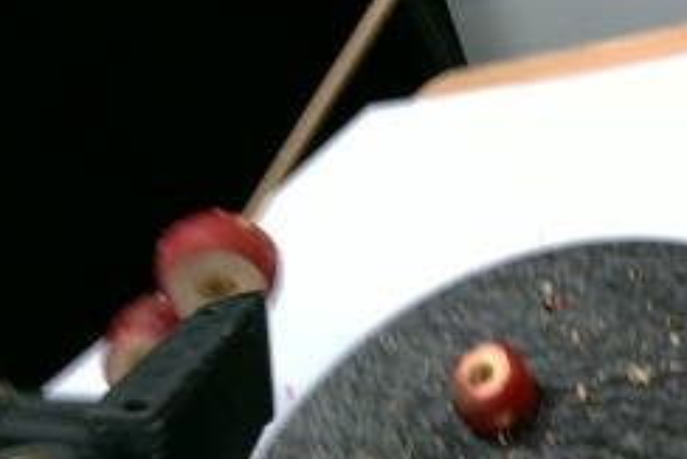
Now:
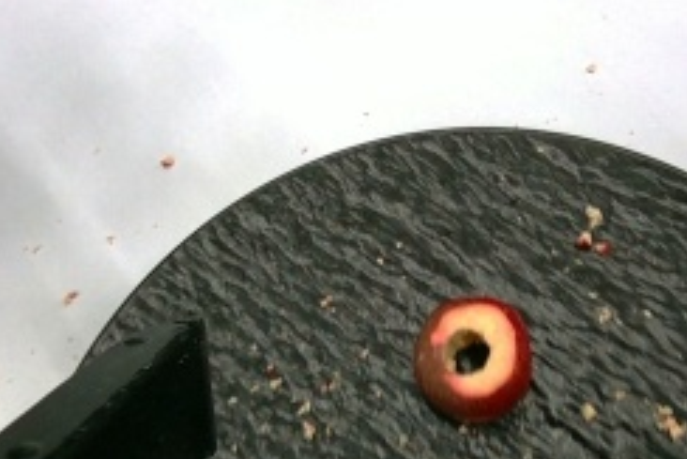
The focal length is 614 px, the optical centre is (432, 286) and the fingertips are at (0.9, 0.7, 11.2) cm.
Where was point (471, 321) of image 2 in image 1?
[479, 356]
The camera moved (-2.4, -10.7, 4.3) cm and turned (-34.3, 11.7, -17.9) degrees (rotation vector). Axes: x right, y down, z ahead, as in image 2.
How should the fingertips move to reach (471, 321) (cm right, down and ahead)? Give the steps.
In image 1: (479, 356)
Lens distortion: small
Corrected for the turn = (479, 356) rotated by (34.3, -11.7, 17.9) degrees = (386, -42)
Shift in y = -42 - 321 = -363 px
Pixels from centre = -42 - 286 = -328 px
Depth = (focal length * move down - pixels from centre * move ahead) / shift = (614 * (-10.7) - (-328) * 4.3) / (-363) = (-6569.8 - (-1410.4)) / (-363) = -5159.4 / (-363) = 14.2 cm
Right of the camera = (x - centre x) * depth / focal length = (471 - 432) * 14.2 / 614 = 0.9 cm
Down from the camera = (y - centre y) * depth / focal length = (321 - 286) * 14.2 / 614 = 0.8 cm
From the fingertips = (right, down, depth) - fingertips = (0.9, 0.8, 14.2) - (0.9, 0.7, 11.2) = (0.0, 0.1, 3.0) cm
If I closed now, would that point be between the fingertips? no
